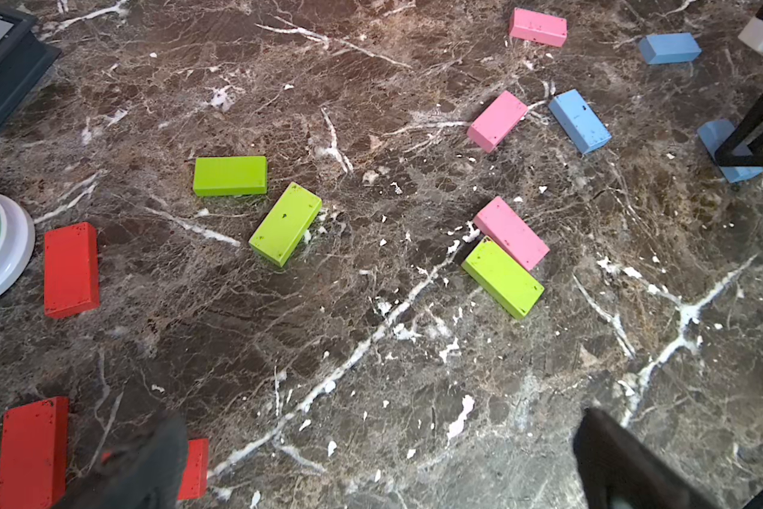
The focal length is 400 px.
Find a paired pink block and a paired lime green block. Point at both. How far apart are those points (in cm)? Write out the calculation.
Paired pink block: pixel (498, 221), depth ≈ 34.4 cm
Paired lime green block: pixel (490, 264), depth ≈ 32.7 cm
Offset across the image ≈ 3.4 cm
Depth offset = 34.4 − 32.7 = 1.7 cm
Total distance = √(offset across the image² + depth offset²) = √(3.4² + 1.7²) = 3.8 cm
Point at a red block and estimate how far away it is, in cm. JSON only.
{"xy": [34, 441], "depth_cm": 24.9}
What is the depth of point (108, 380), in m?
0.28
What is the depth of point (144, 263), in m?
0.32
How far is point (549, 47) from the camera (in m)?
0.46
